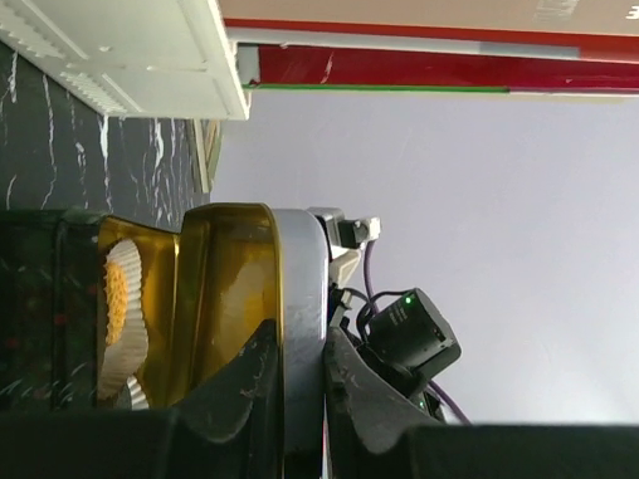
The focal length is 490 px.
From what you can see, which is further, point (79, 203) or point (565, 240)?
point (565, 240)

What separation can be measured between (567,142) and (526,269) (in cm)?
20.5

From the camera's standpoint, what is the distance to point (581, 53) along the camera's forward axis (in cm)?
21.2

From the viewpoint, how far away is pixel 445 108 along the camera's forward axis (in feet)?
2.426

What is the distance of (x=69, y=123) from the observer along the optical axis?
0.840ft

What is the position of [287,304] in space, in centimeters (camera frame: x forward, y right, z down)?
(12.0, -0.8, 1.6)

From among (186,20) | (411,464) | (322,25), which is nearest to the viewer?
(411,464)

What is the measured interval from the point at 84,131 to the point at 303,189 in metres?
0.495

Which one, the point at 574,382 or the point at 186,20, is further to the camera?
the point at 574,382

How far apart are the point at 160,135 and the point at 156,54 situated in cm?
23.7

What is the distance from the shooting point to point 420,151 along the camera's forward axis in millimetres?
752

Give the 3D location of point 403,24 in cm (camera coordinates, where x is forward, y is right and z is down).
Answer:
(19.5, 3.2, -8.4)

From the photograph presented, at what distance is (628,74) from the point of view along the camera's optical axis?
250mm

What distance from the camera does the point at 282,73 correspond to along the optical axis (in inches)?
9.98

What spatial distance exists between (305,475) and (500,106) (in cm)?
73.0

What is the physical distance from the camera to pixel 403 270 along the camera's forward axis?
78.8cm

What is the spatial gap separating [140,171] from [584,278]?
2.369 ft

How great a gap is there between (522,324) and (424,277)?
19.2 centimetres

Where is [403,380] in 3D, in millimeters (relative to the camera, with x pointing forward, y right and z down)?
(423, 73, 123)

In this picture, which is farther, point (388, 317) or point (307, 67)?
point (388, 317)

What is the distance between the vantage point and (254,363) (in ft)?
0.332

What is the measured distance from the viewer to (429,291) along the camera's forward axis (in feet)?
2.605

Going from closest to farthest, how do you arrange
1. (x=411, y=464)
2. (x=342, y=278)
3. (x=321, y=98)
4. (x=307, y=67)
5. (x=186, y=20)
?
(x=411, y=464)
(x=186, y=20)
(x=307, y=67)
(x=342, y=278)
(x=321, y=98)
